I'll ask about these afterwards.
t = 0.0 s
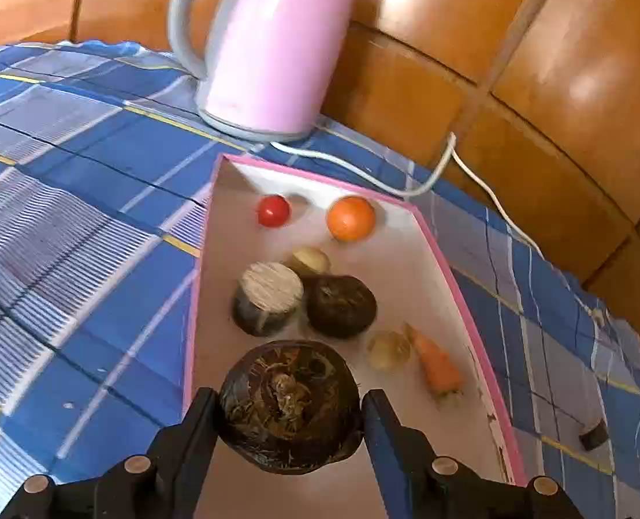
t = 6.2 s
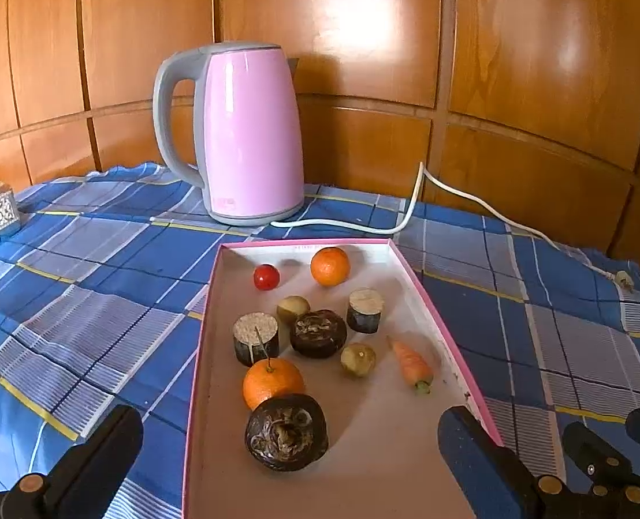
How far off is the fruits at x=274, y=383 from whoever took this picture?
209 mm
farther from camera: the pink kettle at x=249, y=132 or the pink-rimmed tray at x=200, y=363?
the pink kettle
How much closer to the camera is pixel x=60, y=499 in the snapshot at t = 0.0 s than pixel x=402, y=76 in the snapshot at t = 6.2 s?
454 mm
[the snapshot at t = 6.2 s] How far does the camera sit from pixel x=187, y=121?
638 mm
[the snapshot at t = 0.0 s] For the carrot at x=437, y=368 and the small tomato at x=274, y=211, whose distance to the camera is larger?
the small tomato
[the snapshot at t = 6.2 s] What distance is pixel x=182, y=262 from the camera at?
393 mm
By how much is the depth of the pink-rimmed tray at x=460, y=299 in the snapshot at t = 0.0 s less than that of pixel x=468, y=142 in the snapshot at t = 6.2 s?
267 mm
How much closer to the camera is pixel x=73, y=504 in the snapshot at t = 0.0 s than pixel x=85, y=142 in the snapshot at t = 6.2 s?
670 mm
